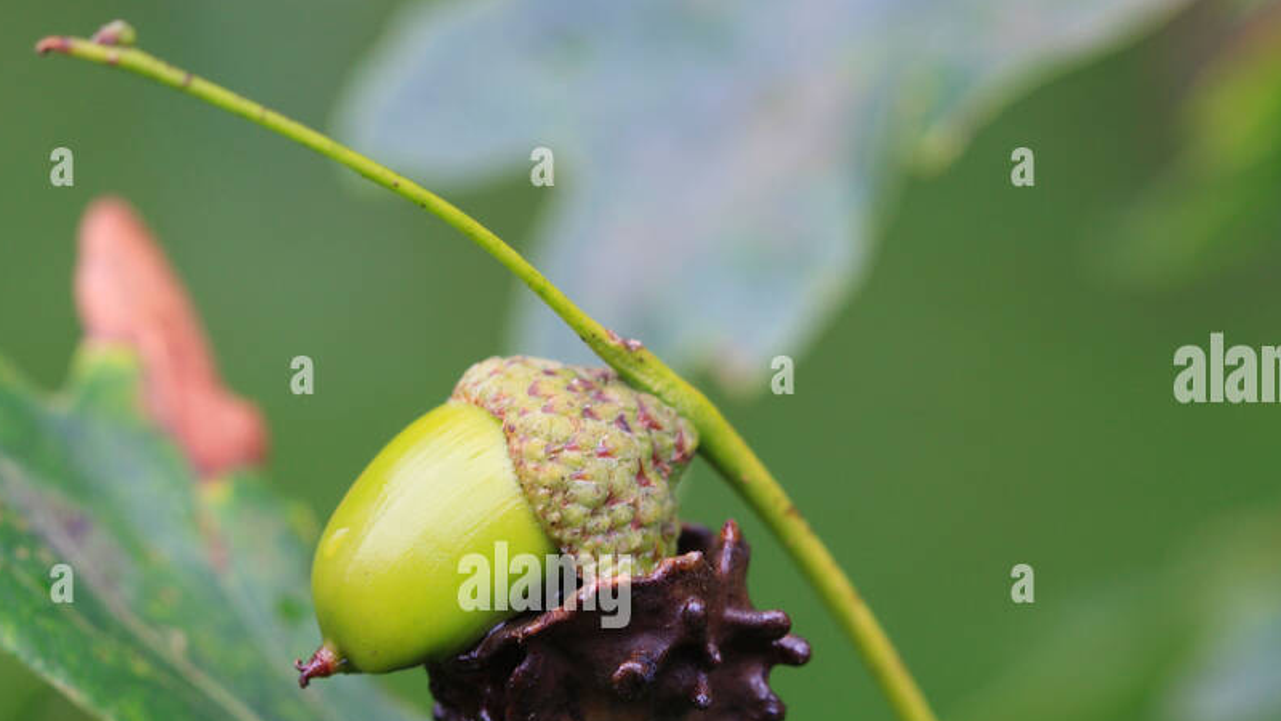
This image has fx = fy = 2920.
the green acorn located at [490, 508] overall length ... 2.5 centimeters.
